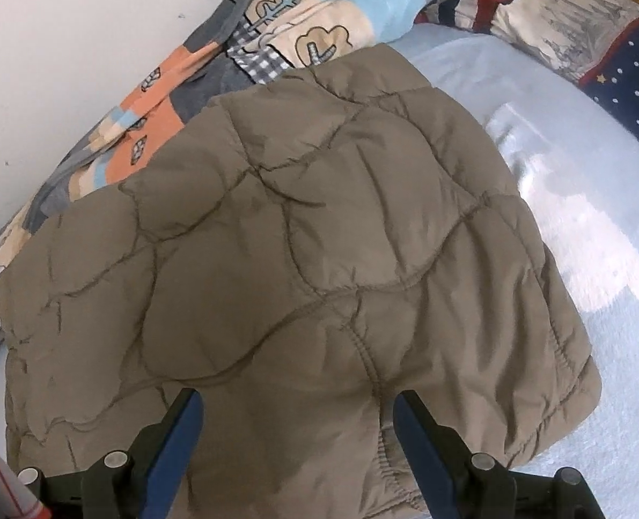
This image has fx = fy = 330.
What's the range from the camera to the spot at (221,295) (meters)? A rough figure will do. 0.16 meters
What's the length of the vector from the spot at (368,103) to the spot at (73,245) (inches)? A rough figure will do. 9 inches
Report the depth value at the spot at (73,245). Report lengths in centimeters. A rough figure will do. 20 centimeters
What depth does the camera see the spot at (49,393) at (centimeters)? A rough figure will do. 18 centimeters
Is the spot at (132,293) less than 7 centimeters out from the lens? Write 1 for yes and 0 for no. 0
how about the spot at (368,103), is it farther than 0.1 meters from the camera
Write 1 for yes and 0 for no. 1
